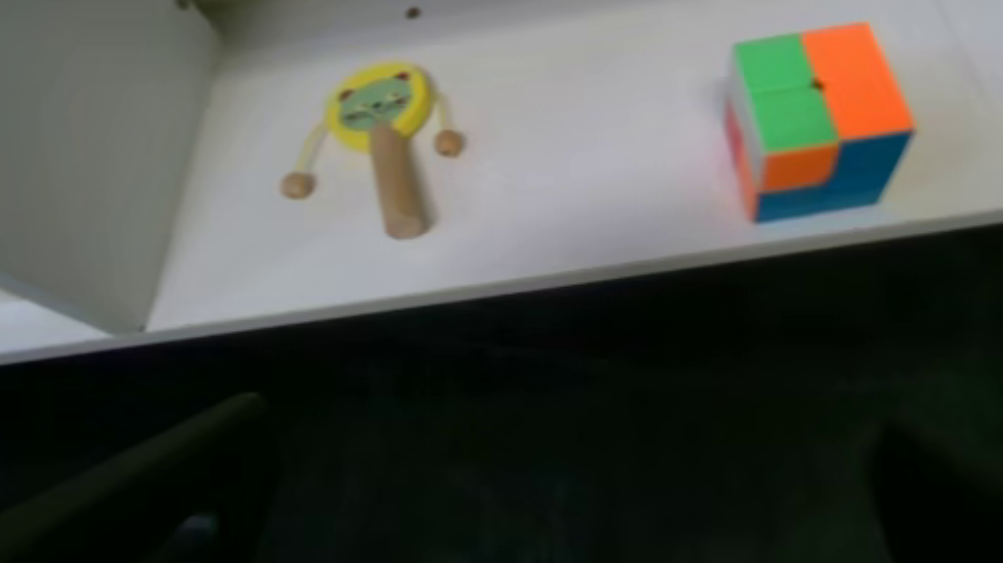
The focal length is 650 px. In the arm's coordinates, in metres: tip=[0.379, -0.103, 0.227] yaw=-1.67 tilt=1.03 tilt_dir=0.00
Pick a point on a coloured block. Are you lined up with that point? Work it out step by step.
Coloured block: pixel (772, 63)
Spot straight below the gripper: (658, 529)
Offset right in the picture ≈ 0.053 m
Offset up in the picture ≈ 0.144 m
Picture right, in the arm's axes = (cos(yaw), sin(yaw)) = (cos(-1.67), sin(-1.67)) = (-0.099, -0.995)
Picture up, in the arm's axes = (-sin(yaw), cos(yaw)) = (0.995, -0.099)
Move = offset right × picture right + offset up × picture up = 0.053 × (-0.099, -0.995) + 0.144 × (0.995, -0.099) = (0.138, -0.067) m
Goal = tip + move = (0.379, -0.103) + (0.138, -0.067) = (0.517, -0.170) m
Length of the move = √(0.138² + (-0.067)²) = 0.153 m
Lined up (within 0.02 m)? 0.153 ≥ 0.02, so no
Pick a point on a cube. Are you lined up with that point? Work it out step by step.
Cube: pixel (819, 122)
Spot straight below the gripper: (658, 529)
Offset right in the picture ≈ 0.065 m
Offset up in the picture ≈ 0.115 m
Picture right, in the arm's axes = (cos(yaw), sin(yaw)) = (cos(-1.67), sin(-1.67)) = (-0.099, -0.995)
Picture up, in the arm's axes = (-sin(yaw), cos(yaw)) = (0.995, -0.099)
Move = offset right × picture right + offset up × picture up = 0.065 × (-0.099, -0.995) + 0.115 × (0.995, -0.099) = (0.108, -0.076) m
Goal = tip + move = (0.379, -0.103) + (0.108, -0.076) = (0.487, -0.179) m
Length of the move = √(0.108² + (-0.076)²) = 0.132 m
Lined up (within 0.02 m)? 0.132 ≥ 0.02, so no
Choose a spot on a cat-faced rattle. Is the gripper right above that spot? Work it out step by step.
Cat-faced rattle: pixel (379, 104)
Spot straight below the gripper: (658, 529)
Offset right in the picture ≈ -0.122 m
Offset up in the picture ≈ 0.173 m
Picture right, in the arm's axes = (cos(yaw), sin(yaw)) = (cos(-1.67), sin(-1.67)) = (-0.099, -0.995)
Picture up, in the arm's axes = (-sin(yaw), cos(yaw)) = (0.995, -0.099)
Move = offset right × picture right + offset up × picture up = -0.122 × (-0.099, -0.995) + 0.173 × (0.995, -0.099) = (0.184, 0.104) m
Goal = tip + move = (0.379, -0.103) + (0.184, 0.104) = (0.563, 0.001) m
Length of the move = √(0.184² + 0.104²) = 0.211 m
Lined up (within 0.02 m)? 0.211 ≥ 0.02, so no
